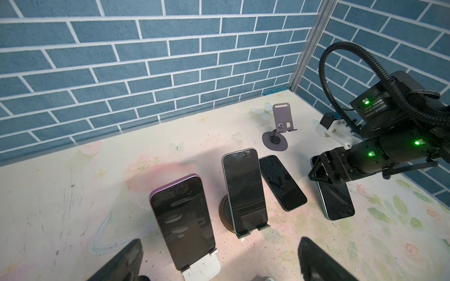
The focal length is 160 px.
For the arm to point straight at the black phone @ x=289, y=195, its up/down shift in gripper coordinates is 18.3 cm down.
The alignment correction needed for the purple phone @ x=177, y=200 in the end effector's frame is 5.7 cm to the left and 6.2 cm down.
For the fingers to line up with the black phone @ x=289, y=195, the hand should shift 17.4 cm to the right.
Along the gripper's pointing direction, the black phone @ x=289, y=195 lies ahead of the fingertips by 24.0 cm.
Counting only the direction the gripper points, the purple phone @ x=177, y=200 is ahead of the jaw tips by 9.7 cm.
